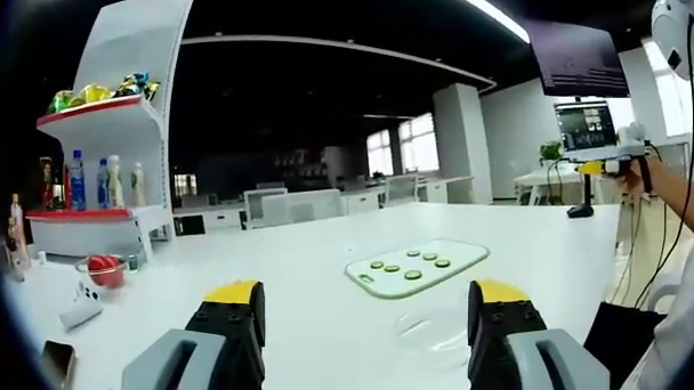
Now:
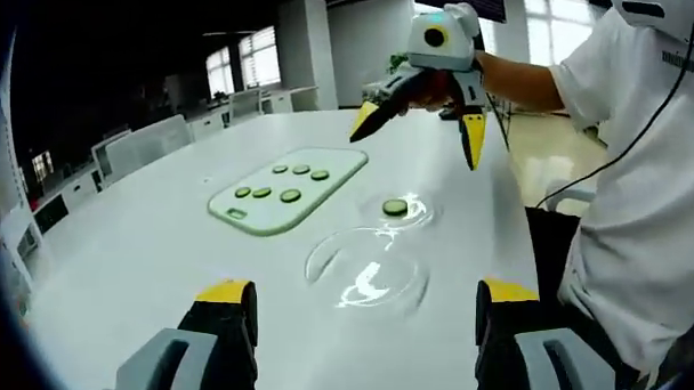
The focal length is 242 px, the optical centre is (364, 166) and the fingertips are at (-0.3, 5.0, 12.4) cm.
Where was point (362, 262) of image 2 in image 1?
[441, 331]
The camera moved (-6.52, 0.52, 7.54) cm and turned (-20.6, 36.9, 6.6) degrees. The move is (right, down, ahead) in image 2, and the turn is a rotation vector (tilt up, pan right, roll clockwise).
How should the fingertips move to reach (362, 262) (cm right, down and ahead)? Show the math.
Match in image 1: (441, 331)
Lens distortion: too large to triangulate
Estimated depth: about 22.0 cm
Right of the camera: about -0.2 cm
Down from the camera: about 9.3 cm
Offset = (right, down, depth) - fingertips = (-0.2, 9.3, 22.0) - (-0.3, 5.0, 12.4) = (0.1, 4.3, 9.6) cm
Between the fingers? no
